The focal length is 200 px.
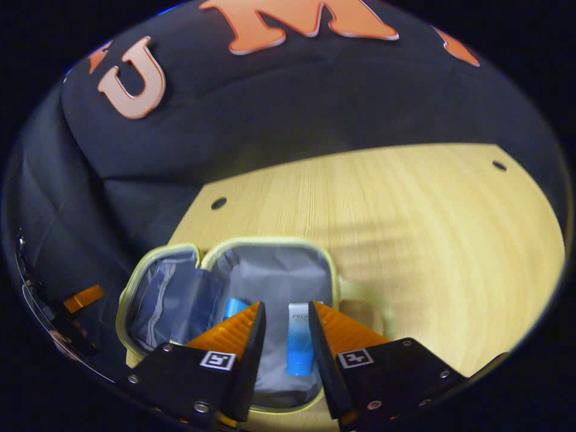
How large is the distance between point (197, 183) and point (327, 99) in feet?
1.563

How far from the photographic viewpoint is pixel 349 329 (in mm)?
92

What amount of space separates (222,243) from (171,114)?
1.270 ft

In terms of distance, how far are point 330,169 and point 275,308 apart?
38.7 centimetres

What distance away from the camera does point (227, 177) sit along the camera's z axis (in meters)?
0.569

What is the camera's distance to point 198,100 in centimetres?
34.4

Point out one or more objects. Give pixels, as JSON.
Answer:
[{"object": "skin care tube", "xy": [299, 345]}]

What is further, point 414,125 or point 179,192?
point 179,192

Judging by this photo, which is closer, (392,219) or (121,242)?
(392,219)

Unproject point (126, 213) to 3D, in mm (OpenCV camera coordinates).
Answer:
(-625, -16, 555)

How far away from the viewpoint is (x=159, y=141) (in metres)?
0.411

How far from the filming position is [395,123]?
0.375 meters

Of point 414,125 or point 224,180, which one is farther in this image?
point 224,180

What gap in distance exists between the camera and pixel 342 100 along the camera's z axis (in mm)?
345

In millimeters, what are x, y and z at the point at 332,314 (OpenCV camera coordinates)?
(31, 77, 114)

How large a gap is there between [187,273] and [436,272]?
1.366ft

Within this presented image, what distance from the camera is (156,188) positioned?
55.4 cm

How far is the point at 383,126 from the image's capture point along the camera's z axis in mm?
390
